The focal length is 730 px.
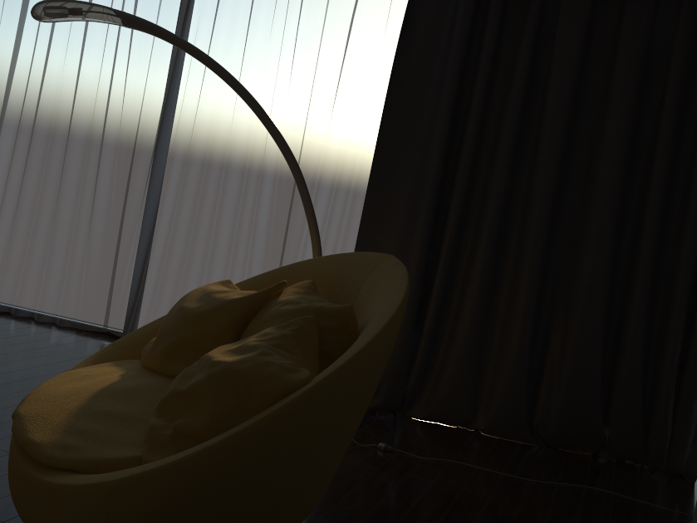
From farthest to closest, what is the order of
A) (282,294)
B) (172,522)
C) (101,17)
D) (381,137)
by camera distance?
1. (381,137)
2. (101,17)
3. (282,294)
4. (172,522)

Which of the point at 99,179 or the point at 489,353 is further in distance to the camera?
the point at 99,179

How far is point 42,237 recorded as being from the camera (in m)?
5.11

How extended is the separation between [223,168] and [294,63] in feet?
2.63

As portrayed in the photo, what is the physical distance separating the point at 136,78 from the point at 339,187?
1529 millimetres

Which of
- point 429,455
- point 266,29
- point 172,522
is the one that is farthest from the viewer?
point 266,29

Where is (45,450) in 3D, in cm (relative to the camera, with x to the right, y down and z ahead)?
(-80, 50, 210)

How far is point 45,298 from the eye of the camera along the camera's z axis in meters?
5.07

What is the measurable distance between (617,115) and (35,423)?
2933mm

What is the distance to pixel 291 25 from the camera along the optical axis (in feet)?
14.9

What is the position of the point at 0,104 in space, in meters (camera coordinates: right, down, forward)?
(-2.28, -1.05, 5.18)

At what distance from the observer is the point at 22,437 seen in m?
2.20

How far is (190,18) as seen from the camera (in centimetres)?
473

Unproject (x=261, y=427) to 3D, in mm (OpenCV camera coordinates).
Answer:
(-210, 405, 1854)

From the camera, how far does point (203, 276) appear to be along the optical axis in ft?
15.8

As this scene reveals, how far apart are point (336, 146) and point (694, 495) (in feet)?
9.24

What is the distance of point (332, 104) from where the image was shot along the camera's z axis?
4.56m

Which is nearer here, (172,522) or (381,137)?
(172,522)

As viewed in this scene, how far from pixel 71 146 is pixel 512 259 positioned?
9.64 feet

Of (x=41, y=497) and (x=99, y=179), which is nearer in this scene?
(x=41, y=497)

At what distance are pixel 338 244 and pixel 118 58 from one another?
6.07 ft

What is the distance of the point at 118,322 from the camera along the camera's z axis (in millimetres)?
4952

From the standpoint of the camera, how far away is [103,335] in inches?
198
